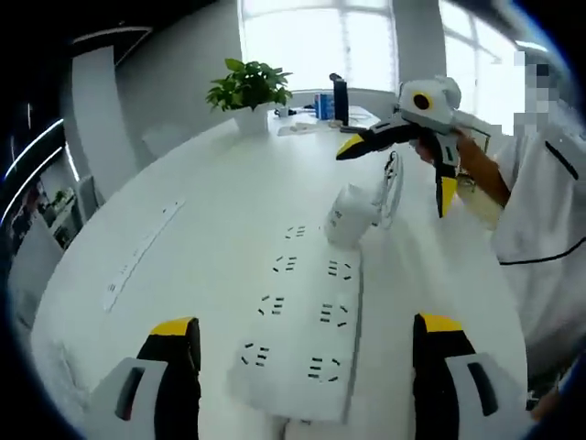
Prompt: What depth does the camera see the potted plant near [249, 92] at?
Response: 58.3 centimetres

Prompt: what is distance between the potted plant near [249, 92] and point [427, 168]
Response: 65.5 centimetres

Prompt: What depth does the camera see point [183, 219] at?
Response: 30.4 centimetres

